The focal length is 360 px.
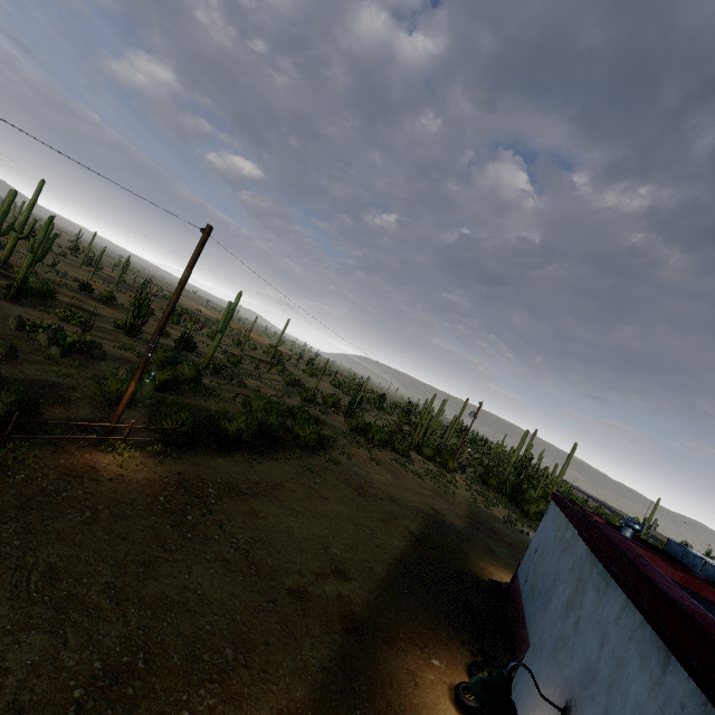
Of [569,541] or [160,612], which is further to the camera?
[569,541]

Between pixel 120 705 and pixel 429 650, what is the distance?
6.77m

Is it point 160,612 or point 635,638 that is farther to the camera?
point 160,612

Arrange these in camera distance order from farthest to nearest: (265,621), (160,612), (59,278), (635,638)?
(59,278)
(265,621)
(160,612)
(635,638)

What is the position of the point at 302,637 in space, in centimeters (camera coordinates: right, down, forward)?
(-113, 570, 728)

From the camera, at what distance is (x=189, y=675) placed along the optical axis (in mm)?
5562

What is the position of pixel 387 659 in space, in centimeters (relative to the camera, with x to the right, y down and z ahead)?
(64, 654, 773)

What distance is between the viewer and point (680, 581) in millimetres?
4000

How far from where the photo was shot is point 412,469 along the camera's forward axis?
96.9 feet

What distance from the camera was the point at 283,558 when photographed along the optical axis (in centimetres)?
951

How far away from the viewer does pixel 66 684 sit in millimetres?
4762

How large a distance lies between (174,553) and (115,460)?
4.40 meters

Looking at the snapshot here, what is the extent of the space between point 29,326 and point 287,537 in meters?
19.2

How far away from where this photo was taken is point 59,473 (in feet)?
29.4

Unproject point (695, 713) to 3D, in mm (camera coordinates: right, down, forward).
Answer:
(1834, 1931, 1940)

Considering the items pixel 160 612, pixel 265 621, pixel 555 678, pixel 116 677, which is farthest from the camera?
pixel 265 621

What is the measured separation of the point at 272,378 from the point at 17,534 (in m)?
43.4

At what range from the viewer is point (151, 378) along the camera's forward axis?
10.6m

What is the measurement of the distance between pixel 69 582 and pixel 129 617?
48.5 inches

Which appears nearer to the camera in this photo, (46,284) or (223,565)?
(223,565)

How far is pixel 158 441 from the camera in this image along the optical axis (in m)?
13.2

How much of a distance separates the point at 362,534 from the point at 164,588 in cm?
742

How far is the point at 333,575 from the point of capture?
9.73 metres
